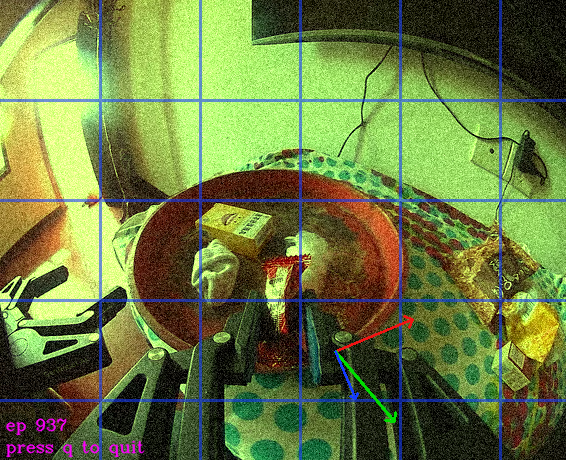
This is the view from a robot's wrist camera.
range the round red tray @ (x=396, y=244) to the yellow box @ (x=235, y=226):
7.4 inches.
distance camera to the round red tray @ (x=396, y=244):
8.9 inches.
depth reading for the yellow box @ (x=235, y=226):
9.9 inches.
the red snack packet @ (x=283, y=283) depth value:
4.4 inches.
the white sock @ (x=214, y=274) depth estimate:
7.4 inches.
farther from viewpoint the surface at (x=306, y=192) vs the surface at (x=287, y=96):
The surface at (x=287, y=96).
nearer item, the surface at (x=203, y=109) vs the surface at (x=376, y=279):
The surface at (x=376, y=279).
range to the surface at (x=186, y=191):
12.4 inches.
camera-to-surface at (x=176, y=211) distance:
11.9 inches.
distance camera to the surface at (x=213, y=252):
8.3 inches.
